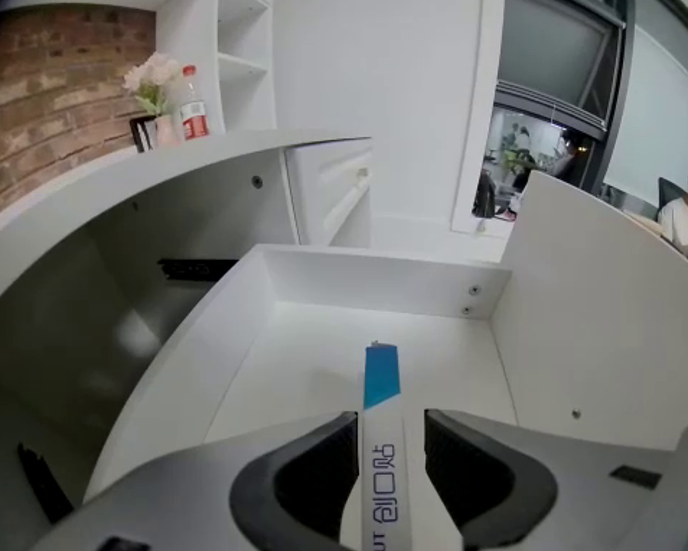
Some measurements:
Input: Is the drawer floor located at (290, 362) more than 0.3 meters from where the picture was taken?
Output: Nope
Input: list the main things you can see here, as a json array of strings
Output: ["gripper", "white and blue packet", "open white drawer", "white cabinet", "pale flowers", "bottle with a red cap", "brick wall", "shelves", "window"]
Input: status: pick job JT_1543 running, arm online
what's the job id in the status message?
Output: the job id is JT_1543.
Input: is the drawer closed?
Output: no, it's open
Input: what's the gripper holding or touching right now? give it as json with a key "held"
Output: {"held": "a slim white and blue packet with chinese characters on it"}
